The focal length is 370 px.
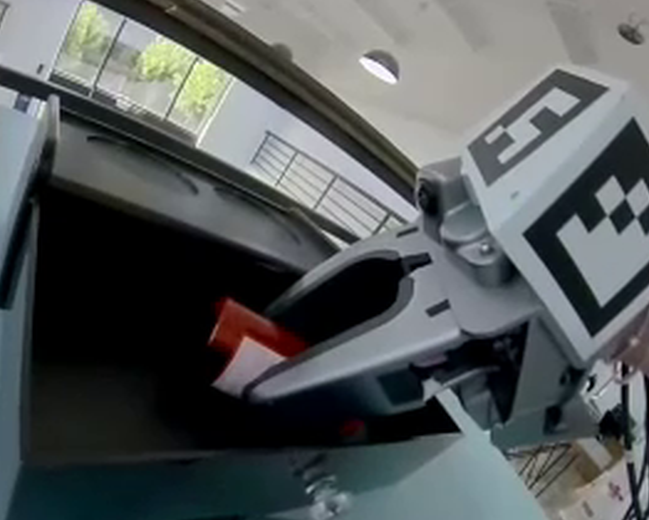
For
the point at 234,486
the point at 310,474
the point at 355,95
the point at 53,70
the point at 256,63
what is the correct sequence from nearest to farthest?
1. the point at 234,486
2. the point at 310,474
3. the point at 256,63
4. the point at 53,70
5. the point at 355,95

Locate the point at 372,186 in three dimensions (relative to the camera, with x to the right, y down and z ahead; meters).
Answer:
(0.770, -1.156, 6.129)

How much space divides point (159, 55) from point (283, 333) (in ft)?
20.81

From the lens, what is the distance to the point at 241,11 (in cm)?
562.9

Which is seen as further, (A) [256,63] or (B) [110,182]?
(A) [256,63]

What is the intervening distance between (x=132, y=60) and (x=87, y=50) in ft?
2.22

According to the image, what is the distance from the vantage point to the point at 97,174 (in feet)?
0.54

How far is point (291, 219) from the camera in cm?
36.8

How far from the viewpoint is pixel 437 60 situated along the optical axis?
5141mm

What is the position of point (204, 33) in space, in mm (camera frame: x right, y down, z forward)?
(-176, -382, 569)

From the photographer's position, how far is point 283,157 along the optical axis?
6180 mm

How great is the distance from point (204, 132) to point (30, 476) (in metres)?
6.25

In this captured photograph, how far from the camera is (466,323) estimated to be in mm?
130

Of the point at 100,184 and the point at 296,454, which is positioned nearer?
the point at 296,454

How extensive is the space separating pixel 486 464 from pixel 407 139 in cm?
582.5

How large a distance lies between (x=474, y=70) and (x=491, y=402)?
18.816 ft

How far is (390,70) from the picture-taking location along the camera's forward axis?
4.82 metres

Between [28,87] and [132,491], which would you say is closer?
[132,491]

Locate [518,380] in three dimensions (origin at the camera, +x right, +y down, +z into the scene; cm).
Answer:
(7.5, 4.2, 13.5)

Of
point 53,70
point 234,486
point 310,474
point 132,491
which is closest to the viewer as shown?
point 132,491

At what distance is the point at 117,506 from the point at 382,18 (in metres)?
6.39

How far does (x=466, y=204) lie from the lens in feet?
0.53

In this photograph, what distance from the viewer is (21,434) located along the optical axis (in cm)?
5.1
